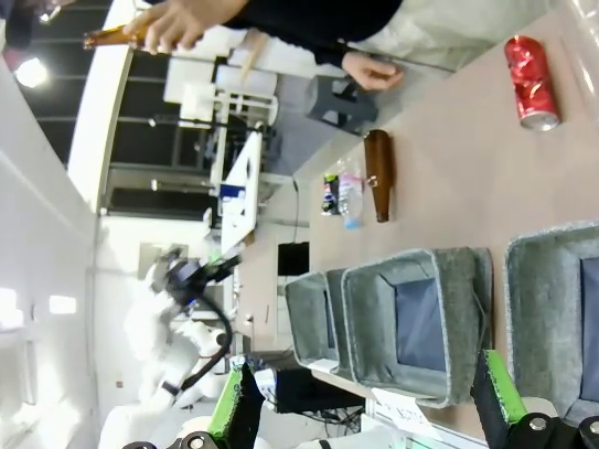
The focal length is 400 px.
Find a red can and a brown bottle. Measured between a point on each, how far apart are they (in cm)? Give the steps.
Red can: at (537, 110), depth ≈ 42.1 cm
Brown bottle: at (378, 142), depth ≈ 78.4 cm
Gap across the image ≈ 18.3 cm
Depth gap = 78.4 - 42.1 = 36.3 cm
Distance = √(gap across the image² + depth gap²) = √(18.3² + 36.3²) = 40.7 cm
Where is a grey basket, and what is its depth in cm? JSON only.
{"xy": [461, 270], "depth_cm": 52.3}
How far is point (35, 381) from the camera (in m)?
2.46
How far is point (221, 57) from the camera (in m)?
5.56
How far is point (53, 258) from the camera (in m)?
3.33
